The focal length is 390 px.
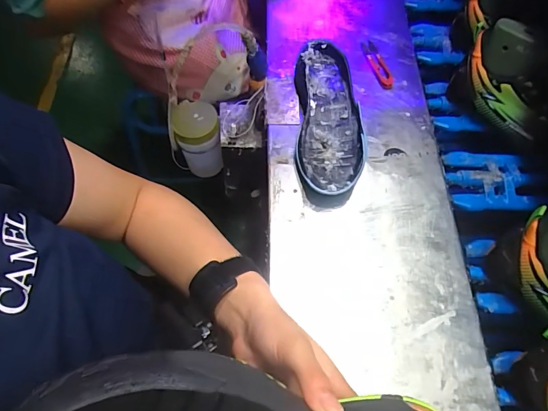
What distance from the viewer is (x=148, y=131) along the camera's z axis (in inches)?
38.46

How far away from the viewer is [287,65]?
1.954 feet

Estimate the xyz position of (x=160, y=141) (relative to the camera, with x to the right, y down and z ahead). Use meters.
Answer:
(-0.292, -0.163, 0.990)

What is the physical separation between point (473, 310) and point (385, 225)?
13.7cm

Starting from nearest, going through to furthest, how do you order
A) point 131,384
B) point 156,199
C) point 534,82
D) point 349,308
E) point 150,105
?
point 131,384, point 156,199, point 349,308, point 534,82, point 150,105

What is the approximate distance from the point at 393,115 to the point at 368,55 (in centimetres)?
11.7

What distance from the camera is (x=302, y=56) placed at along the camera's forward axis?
0.550 m

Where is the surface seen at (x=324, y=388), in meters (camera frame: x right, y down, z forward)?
(0.029, 0.106, 0.224)

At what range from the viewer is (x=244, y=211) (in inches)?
28.68

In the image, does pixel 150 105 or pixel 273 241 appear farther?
pixel 150 105

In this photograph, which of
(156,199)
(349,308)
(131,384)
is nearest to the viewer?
(131,384)

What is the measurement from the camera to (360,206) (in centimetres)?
49.7

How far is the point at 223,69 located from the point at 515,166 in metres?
0.554

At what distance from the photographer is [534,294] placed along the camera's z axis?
43.8 centimetres

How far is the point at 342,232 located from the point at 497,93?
319mm

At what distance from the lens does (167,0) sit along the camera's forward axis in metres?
0.716

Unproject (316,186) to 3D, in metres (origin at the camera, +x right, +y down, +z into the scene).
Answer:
(0.054, -0.024, 0.488)

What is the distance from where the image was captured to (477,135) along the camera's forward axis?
60.7cm

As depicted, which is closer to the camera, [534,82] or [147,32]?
[534,82]

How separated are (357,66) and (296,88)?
11.9 centimetres

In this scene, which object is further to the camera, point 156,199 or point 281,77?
point 281,77

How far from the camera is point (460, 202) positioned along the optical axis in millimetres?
549

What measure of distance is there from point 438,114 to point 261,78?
0.971 feet
